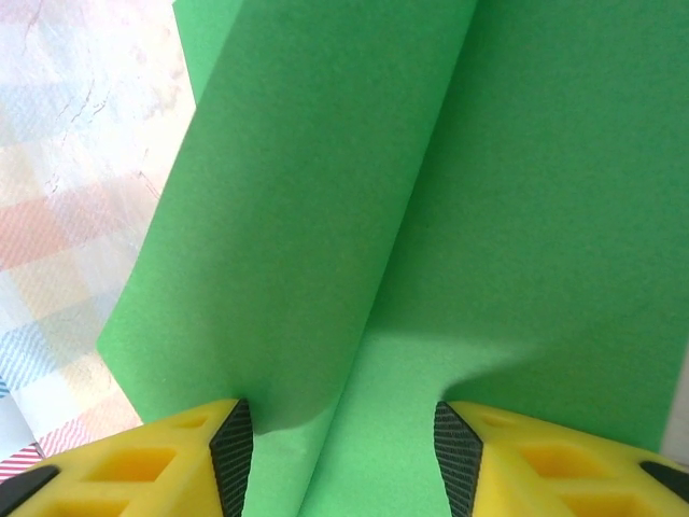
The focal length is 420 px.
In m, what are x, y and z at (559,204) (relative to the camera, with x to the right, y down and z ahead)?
(0.033, -0.008, 0.062)

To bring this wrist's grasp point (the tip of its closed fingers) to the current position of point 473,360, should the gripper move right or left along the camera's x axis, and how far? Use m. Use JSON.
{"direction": "right", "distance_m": 0.025}

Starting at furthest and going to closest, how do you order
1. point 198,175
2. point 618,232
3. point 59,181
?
point 59,181, point 198,175, point 618,232

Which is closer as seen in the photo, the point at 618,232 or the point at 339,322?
the point at 618,232

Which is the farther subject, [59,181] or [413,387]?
[59,181]

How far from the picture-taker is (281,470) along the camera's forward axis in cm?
10.9

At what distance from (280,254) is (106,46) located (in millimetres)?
90

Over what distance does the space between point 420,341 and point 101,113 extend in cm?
12.3

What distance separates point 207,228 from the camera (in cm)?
8.2

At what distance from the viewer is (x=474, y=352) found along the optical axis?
0.268 ft

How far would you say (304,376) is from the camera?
9.3 centimetres

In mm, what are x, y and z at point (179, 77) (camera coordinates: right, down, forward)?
(-40, -46, 105)

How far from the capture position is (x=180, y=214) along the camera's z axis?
8.2cm

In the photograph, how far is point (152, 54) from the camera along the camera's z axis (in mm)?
108

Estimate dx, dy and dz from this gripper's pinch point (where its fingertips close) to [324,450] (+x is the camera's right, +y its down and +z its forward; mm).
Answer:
(-6, 24, 37)

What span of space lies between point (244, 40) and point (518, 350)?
7.2cm

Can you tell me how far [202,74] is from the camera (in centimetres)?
9.7

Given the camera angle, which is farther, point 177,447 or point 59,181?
point 59,181

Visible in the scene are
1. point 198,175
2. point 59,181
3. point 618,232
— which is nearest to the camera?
point 618,232

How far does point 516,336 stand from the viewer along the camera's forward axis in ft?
0.246

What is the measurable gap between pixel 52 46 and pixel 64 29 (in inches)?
0.53

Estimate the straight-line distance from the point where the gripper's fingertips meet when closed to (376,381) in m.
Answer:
0.013

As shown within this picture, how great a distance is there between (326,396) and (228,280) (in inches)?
1.44

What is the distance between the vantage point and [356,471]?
0.399ft

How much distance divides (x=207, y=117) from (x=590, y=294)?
0.071 m

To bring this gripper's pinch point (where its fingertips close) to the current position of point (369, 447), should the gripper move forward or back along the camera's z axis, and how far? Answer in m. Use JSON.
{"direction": "forward", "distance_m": 0.021}

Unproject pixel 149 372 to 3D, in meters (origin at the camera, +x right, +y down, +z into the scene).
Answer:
(-0.042, 0.025, 0.094)
